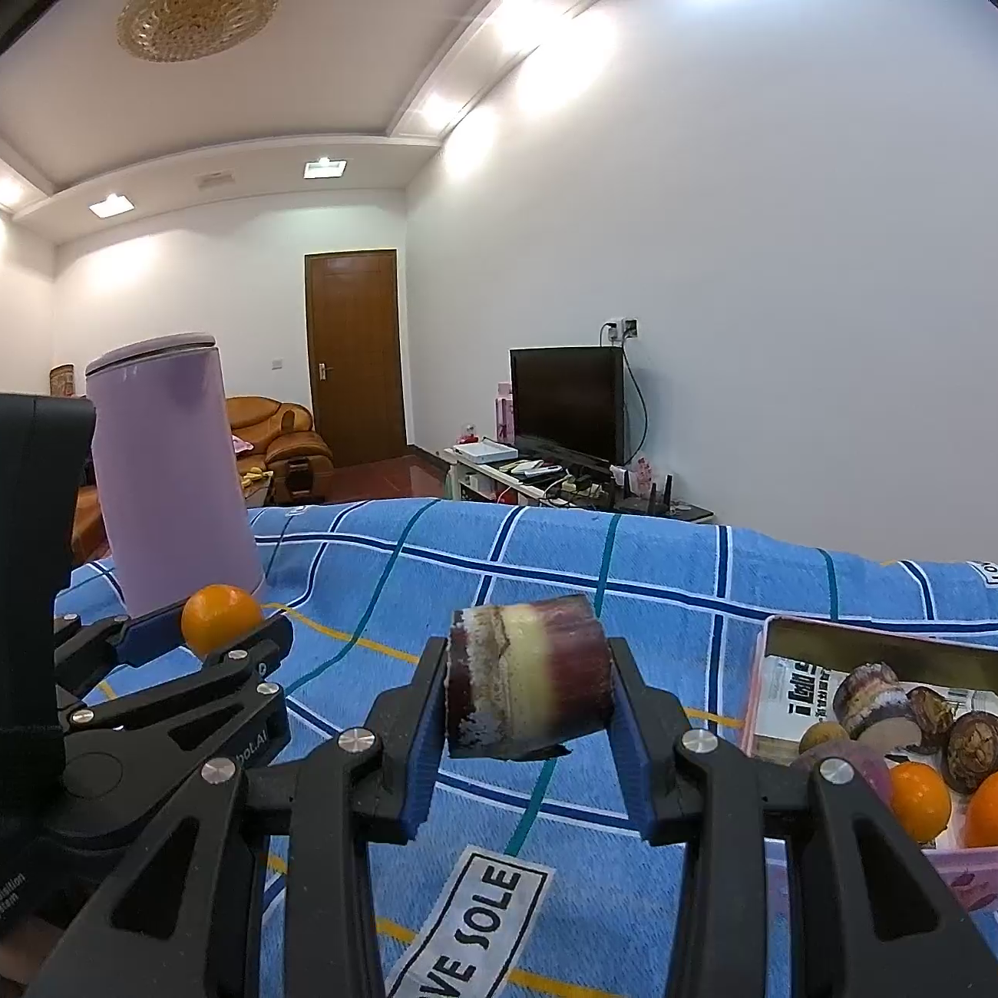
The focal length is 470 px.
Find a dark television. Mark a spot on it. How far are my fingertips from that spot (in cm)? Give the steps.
Where the fingertips would meet: pixel (526, 660), depth ≈ 12.9 cm
Dark television: pixel (566, 389), depth ≈ 188.4 cm
Ahead = object depth − fingertip depth = 188.4 − 12.9 = 175.5 cm
Right of the fingertips ≈ 17.7 cm
Down from the fingertips ≈ -61.6 cm
Straight-line distance = √(ahead² + right² + down²) = √(175.5² + 17.7² + (-61.6)²) = 186.8 cm
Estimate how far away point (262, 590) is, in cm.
36.8
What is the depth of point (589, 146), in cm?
155.2
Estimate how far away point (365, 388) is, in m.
4.082
